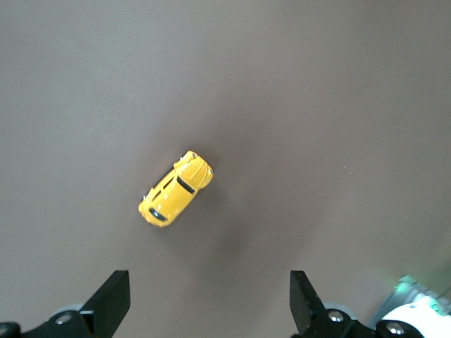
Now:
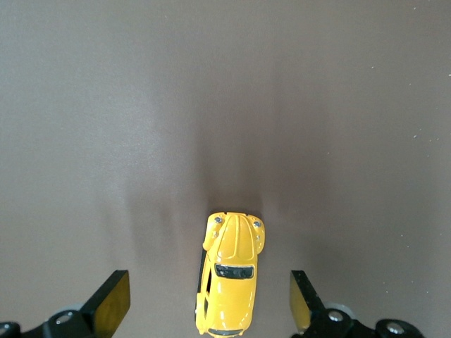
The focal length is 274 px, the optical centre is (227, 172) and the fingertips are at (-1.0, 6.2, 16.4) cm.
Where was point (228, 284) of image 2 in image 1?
[179, 189]
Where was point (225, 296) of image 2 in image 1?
[172, 195]
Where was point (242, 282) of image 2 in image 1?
[185, 193]
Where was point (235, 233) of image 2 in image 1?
[197, 168]
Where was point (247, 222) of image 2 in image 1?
[207, 167]
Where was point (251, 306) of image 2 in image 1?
[181, 210]
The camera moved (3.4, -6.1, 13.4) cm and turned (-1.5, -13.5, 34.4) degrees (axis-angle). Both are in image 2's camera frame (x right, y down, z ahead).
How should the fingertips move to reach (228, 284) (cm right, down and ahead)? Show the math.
Match in image 1: (179, 189)
Lens distortion: small
Corrected for the turn = (179, 189) rotated by (1.5, 13.5, -34.4) degrees = (256, 187)
Shift in y = 187 - 284 = -97 px
Pixels from centre = 187 - 172 = 15 px
Depth = (focal length * move down - pixels from centre * move ahead) / shift = (274 * (-6.1) - 15 * 13.4) / (-97) = (-1671.4 - 201) / (-97) = -1872.4 / (-97) = 19.3 cm
Right of the camera = (x - centre x) * depth / focal length = (228 - 227) * 19.3 / 274 = 0.1 cm
Down from the camera = (y - centre y) * depth / focal length = (284 - 172) * 19.3 / 274 = 7.9 cm
From the fingertips = (right, down, depth) - fingertips = (0.1, 7.9, 19.3) - (-1.0, 6.2, 16.4) = (1.1, 1.7, 2.9) cm
Between the fingers? no
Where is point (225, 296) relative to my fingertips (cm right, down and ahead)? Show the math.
Match in image 1: (172, 195)
Lens distortion: small
Corrected for the turn = (172, 195) rotated by (1.5, 13.5, -34.4) degrees = (254, 196)
Shift in y = 196 - 296 = -100 px
Pixels from centre = 196 - 172 = 24 px
Depth = (focal length * move down - pixels from centre * move ahead) / shift = (274 * (-6.1) - 24 * 13.4) / (-100) = (-1671.4 - 321.6) / (-100) = -1993 / (-100) = 19.9 cm
Right of the camera = (x - centre x) * depth / focal length = (225 - 227) * 19.9 / 274 = -0.1 cm
Down from the camera = (y - centre y) * depth / focal length = (296 - 172) * 19.9 / 274 = 9.0 cm
From the fingertips = (right, down, depth) - fingertips = (-0.1, 9.0, 19.9) - (-1.0, 6.2, 16.4) = (0.9, 2.8, 3.5) cm
Between the fingers? no
